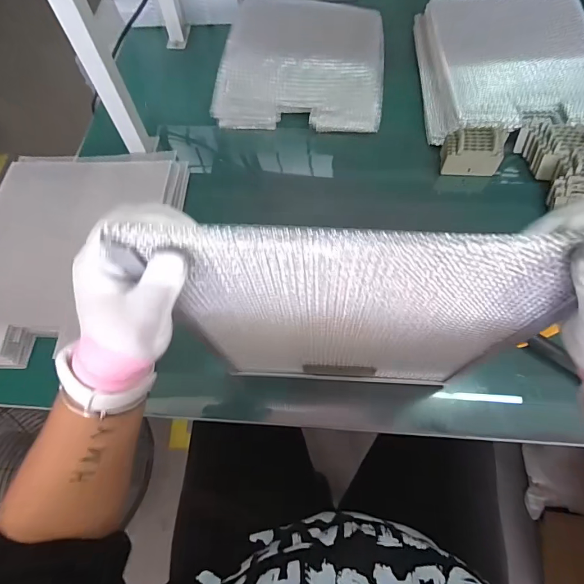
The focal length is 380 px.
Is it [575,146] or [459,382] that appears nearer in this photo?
[459,382]

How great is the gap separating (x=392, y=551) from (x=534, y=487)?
3.270 feet

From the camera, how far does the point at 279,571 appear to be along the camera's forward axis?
27.4cm

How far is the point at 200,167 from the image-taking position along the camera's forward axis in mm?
1114

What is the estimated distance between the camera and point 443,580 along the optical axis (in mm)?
274

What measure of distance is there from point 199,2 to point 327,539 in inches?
36.39

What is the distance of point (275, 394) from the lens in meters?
0.75

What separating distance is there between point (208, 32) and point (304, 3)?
0.668 ft

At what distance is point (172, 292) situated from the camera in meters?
0.22

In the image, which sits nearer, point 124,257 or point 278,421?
point 124,257

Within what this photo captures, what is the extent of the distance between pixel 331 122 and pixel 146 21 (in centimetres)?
48.0

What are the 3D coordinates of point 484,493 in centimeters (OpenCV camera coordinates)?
(29.7, 31.0, 60.2)

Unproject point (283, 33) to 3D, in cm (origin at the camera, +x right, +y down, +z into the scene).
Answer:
(-1.5, -47.6, 70.0)

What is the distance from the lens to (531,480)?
105.5cm

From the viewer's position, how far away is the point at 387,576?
286 millimetres

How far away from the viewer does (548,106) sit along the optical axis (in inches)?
24.66

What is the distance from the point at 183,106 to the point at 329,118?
1.008ft

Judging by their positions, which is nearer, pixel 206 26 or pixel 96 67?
pixel 96 67

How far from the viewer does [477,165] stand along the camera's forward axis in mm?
615

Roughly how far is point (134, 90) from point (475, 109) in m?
0.63

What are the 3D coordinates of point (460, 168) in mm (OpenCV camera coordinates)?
(274, -200, 622)

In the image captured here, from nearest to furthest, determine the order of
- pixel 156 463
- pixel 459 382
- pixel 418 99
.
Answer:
pixel 459 382 < pixel 418 99 < pixel 156 463

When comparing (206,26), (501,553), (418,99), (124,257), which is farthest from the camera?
(206,26)
